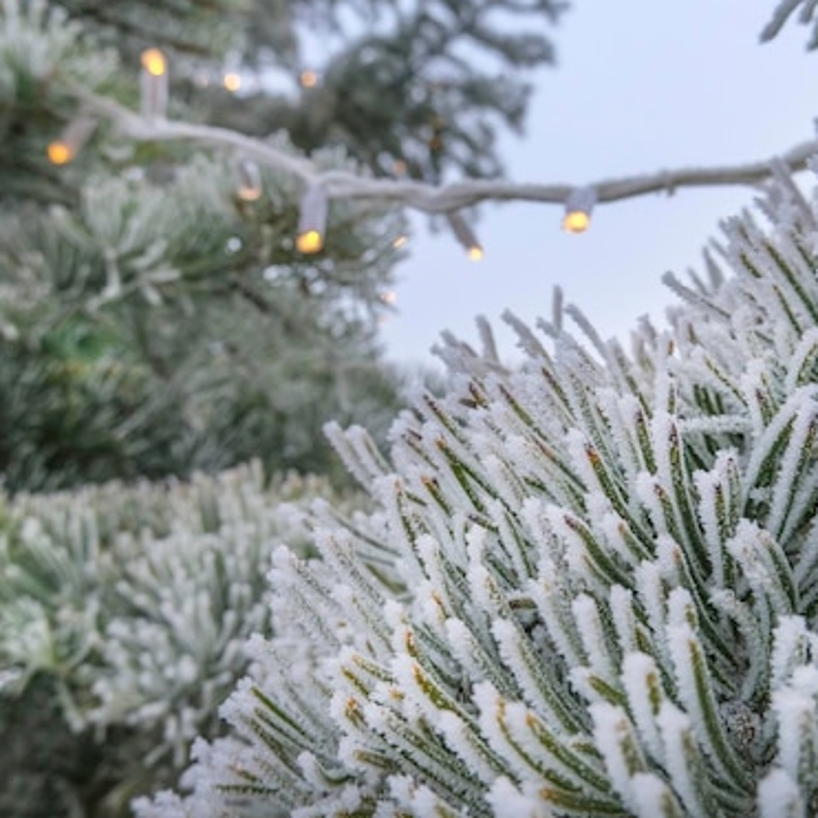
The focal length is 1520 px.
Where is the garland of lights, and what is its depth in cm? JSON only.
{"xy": [371, 186], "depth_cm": 82.5}
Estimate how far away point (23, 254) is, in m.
1.120
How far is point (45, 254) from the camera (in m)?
1.128
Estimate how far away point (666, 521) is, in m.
0.450
